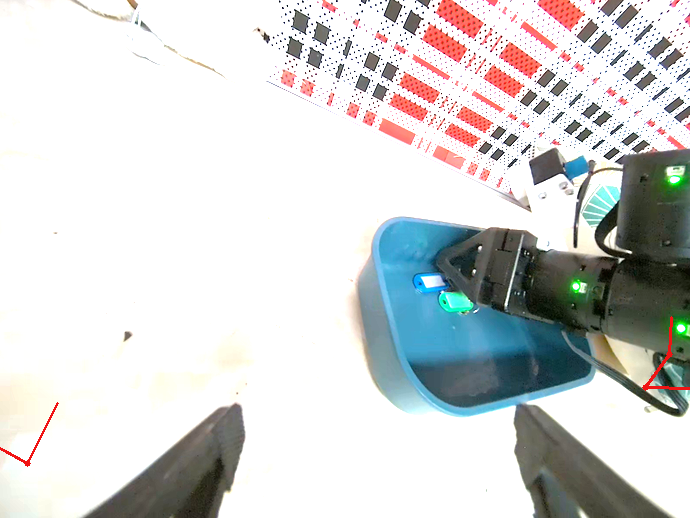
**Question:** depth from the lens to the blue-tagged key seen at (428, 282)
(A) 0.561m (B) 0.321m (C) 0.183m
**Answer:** (B) 0.321m

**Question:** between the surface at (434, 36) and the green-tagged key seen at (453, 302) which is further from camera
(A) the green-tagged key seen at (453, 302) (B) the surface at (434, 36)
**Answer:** (B) the surface at (434, 36)

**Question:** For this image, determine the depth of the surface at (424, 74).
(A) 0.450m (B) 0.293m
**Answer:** (A) 0.450m

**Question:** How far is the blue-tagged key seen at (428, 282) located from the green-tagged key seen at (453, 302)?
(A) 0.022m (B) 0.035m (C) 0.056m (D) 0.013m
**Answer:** (B) 0.035m

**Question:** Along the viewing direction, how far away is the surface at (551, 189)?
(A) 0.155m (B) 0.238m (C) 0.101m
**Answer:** (B) 0.238m

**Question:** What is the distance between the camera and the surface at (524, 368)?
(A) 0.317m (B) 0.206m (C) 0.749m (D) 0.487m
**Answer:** (A) 0.317m

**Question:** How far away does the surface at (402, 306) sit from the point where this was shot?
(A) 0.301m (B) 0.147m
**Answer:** (A) 0.301m

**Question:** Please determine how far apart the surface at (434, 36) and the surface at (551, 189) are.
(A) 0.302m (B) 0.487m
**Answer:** (A) 0.302m

